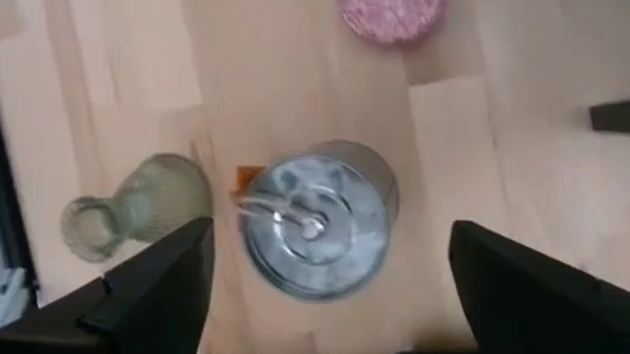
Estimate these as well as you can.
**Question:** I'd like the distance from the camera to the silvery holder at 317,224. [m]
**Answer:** Looks like 0.228 metres.

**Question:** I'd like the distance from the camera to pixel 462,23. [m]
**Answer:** Looks like 0.283 metres.

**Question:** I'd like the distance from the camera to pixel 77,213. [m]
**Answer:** Looks like 0.262 metres.

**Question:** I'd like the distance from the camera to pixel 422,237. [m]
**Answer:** Looks like 0.307 metres.

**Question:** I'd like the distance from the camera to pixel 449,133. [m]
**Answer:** Looks like 0.294 metres.

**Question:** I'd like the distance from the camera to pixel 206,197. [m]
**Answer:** Looks like 0.334 metres.

